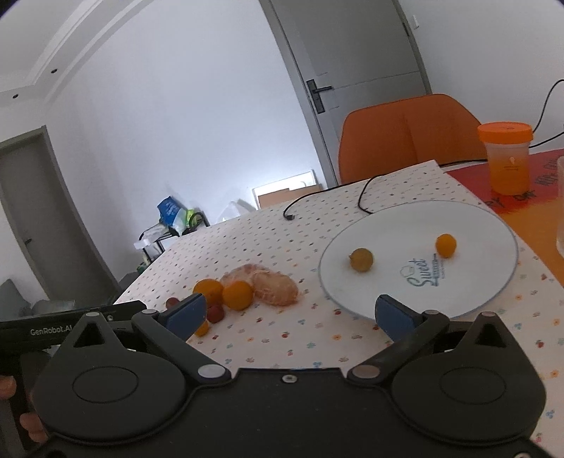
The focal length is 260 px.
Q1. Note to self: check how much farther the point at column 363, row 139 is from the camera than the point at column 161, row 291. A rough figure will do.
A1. About 27 cm.

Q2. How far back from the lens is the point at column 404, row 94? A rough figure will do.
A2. About 142 cm.

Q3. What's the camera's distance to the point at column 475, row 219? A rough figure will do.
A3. About 24 cm.

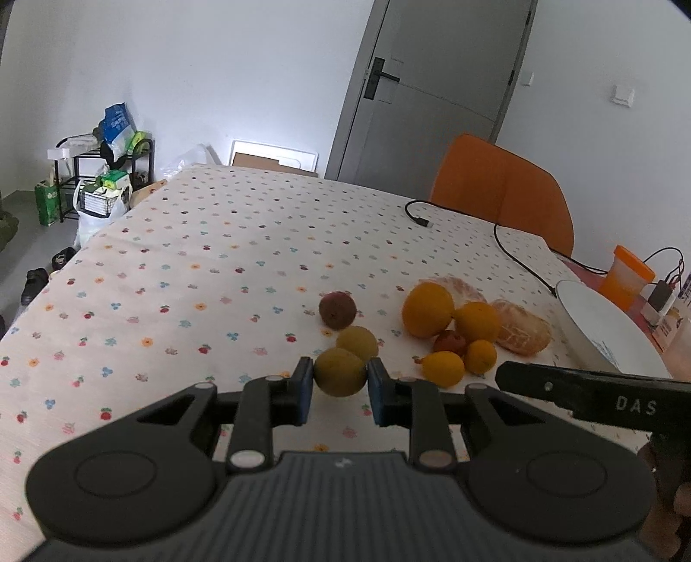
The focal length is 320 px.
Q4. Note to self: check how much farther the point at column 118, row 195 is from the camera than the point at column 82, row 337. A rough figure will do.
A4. About 101 cm.

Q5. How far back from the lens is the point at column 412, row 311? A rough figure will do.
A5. About 23 cm.

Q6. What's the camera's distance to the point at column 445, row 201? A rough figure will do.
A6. About 68 cm.

